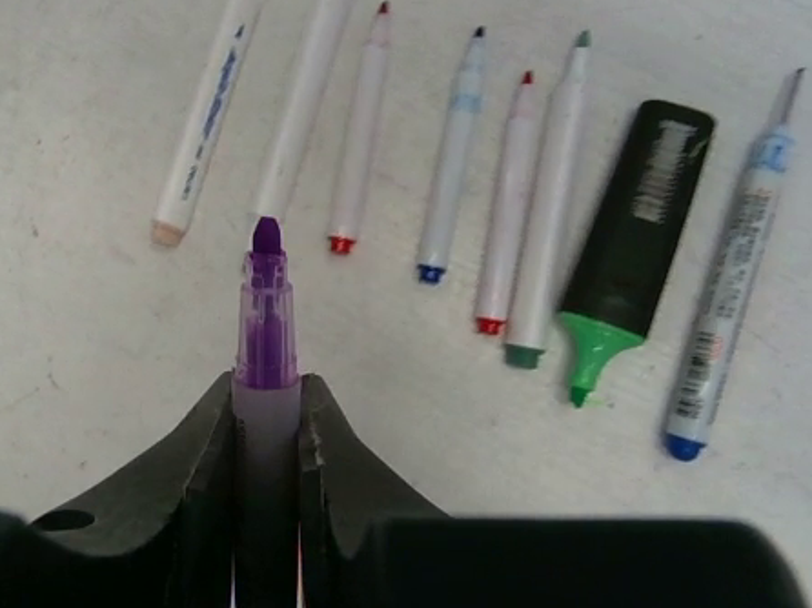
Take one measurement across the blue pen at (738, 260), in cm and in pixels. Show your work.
Real size ≈ 12.9 cm
Endpoints: (678, 457), (797, 69)
Size in the image = √((797 − 678)² + (457 − 69)²) = 406 px
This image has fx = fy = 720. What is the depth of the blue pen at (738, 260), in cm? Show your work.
Distance = focal length × real size ÷ size in the image = 720 × 12.9 ÷ 406 = 22.9 cm
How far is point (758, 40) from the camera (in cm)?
22.7
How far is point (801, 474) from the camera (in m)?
0.220
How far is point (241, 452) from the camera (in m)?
0.123
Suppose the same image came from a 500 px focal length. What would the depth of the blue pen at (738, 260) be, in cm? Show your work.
Distance = focal length × real size ÷ size in the image = 500 × 12.9 ÷ 406 = 15.9 cm
